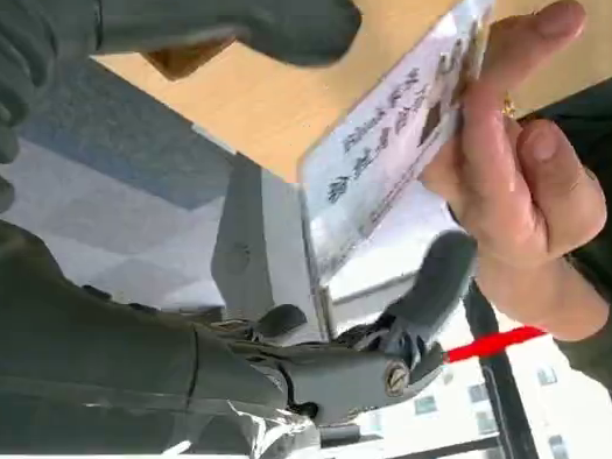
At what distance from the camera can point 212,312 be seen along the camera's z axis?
3.486 meters

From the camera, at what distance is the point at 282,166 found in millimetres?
584

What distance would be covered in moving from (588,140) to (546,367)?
8.523ft

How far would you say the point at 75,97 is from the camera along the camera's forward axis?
61.25 inches

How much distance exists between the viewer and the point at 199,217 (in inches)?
91.31

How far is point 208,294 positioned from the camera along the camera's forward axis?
127.34 inches

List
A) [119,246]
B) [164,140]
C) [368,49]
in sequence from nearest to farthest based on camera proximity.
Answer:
[368,49]
[164,140]
[119,246]

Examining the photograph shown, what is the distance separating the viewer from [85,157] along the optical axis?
1819 mm

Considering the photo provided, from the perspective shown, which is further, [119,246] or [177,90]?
[119,246]

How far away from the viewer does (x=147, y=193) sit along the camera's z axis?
6.841 feet

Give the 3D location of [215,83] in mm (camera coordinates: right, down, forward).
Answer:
(-78, -127, 446)

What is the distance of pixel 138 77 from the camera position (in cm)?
43.0

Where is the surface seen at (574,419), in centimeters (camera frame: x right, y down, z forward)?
(156.3, 111.5, 279.3)

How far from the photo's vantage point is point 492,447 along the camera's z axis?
10.116 feet

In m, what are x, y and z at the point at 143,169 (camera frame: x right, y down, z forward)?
(-0.592, -0.223, 1.929)

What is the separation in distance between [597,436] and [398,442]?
1.310 metres

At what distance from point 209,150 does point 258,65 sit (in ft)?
4.855

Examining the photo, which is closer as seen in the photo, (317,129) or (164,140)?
(317,129)

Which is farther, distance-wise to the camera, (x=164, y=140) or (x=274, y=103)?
(x=164, y=140)

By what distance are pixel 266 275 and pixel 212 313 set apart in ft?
7.372

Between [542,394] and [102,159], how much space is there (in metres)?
2.714

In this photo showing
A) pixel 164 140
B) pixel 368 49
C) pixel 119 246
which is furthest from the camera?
pixel 119 246

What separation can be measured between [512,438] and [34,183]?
2.835 metres
